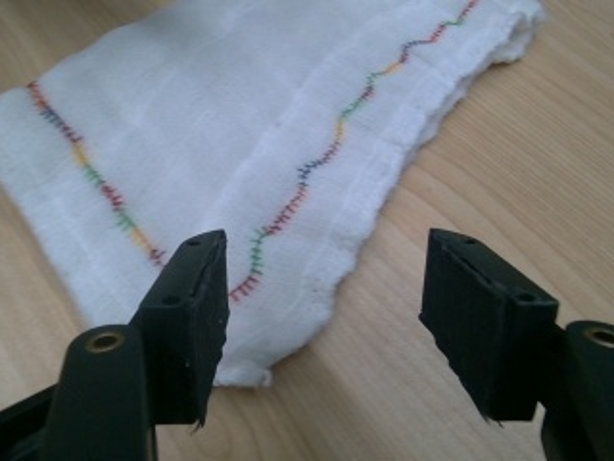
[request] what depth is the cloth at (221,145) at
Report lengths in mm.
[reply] 166
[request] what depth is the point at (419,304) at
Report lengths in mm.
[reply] 153
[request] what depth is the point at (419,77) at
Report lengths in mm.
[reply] 201
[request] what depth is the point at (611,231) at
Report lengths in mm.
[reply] 181
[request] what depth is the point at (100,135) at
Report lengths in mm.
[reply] 166
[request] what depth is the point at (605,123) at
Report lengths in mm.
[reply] 212
